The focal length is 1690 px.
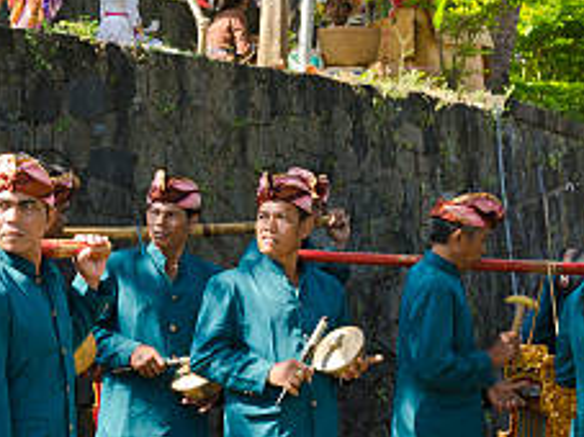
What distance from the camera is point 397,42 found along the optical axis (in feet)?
53.5

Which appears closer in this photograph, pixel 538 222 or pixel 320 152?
pixel 320 152

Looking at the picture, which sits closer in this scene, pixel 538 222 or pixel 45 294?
pixel 45 294

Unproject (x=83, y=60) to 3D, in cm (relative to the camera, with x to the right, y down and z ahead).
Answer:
(-117, -89, 949)

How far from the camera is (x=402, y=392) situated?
24.4 feet

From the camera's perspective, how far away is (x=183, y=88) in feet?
33.9

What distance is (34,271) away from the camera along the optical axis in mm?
5412

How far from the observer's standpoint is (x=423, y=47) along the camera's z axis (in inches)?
654

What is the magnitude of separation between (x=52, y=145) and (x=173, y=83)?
1.22 meters

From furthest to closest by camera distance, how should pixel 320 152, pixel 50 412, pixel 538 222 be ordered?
pixel 538 222
pixel 320 152
pixel 50 412

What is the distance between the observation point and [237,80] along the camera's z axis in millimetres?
10886

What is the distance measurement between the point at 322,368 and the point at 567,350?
4.57 feet

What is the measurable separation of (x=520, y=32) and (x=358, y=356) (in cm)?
1204

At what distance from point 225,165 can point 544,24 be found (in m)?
8.08

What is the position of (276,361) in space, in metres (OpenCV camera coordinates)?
(-0.06, 0.57, 6.78)

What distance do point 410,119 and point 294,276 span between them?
5923 millimetres

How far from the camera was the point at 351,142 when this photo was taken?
12.1m

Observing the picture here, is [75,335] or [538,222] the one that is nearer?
[75,335]

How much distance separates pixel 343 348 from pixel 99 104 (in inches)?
135

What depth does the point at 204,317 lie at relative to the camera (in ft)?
22.5

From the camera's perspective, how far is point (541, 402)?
7.70 meters

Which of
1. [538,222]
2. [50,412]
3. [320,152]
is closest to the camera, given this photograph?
[50,412]

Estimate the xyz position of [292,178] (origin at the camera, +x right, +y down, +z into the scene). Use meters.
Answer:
(0.00, -0.16, 6.92)
